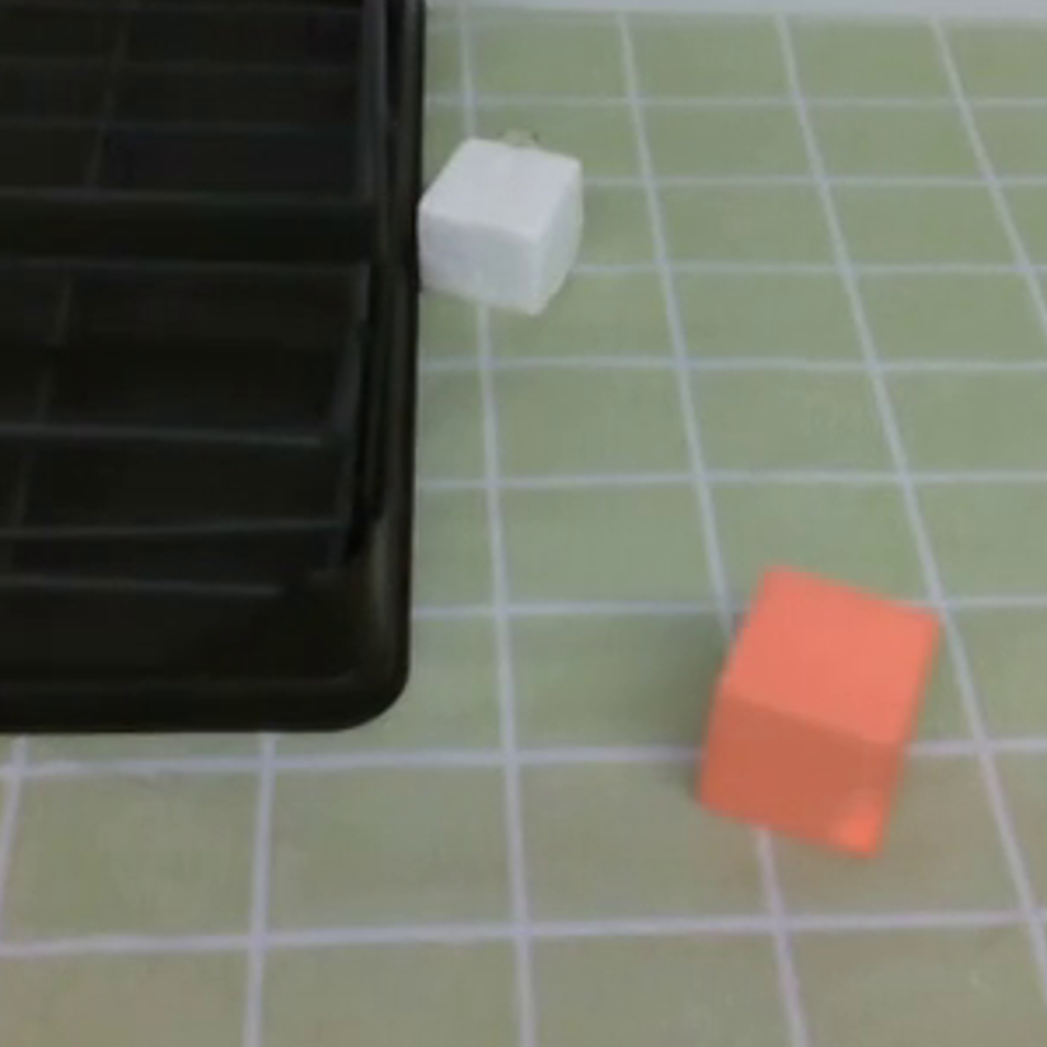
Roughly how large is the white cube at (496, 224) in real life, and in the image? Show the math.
Physical size: about 4.4 cm
Endpoints: (419, 211), (578, 238)
Size in the image = sqrt((578 - 419)^2 + (238 - 211)^2) = 161 px
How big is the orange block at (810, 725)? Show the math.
Physical size: about 5.0 cm
Endpoints: (780, 827), (851, 590)
Size in the image = sqrt((851 - 780)^2 + (827 - 590)^2) = 247 px
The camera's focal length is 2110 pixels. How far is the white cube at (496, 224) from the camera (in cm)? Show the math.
Distance from the camera = focal length * physical size / size in the image = 2110 * 4.4 / 161 = 57.7 cm
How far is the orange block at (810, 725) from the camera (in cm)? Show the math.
Distance from the camera = focal length * physical size / size in the image = 2110 * 5.0 / 247 = 42.7 cm
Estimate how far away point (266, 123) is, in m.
0.586
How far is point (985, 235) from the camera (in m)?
0.593
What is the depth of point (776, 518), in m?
0.498
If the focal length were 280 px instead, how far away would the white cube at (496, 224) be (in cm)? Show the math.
Distance from the camera = focal length * physical size / size in the image = 280 * 4.4 / 161 = 7.7 cm
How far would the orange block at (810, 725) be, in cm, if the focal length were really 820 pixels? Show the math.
Distance from the camera = focal length * physical size / size in the image = 820 * 5.0 / 247 = 16.6 cm
